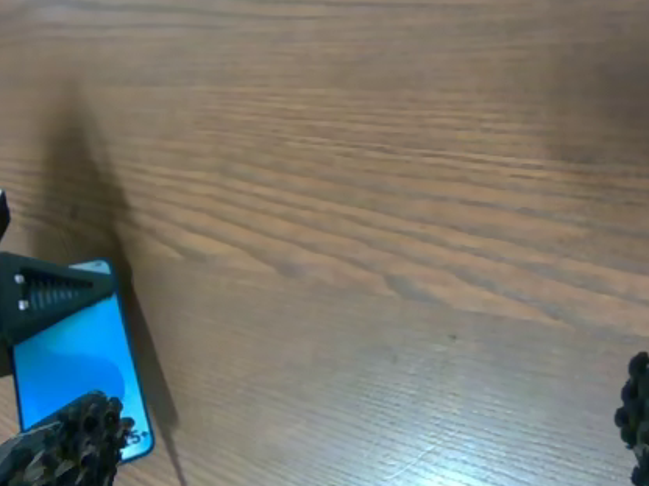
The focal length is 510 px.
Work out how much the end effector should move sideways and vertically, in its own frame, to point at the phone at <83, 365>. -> left 182 millimeters; down 149 millimeters
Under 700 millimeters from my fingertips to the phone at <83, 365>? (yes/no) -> yes
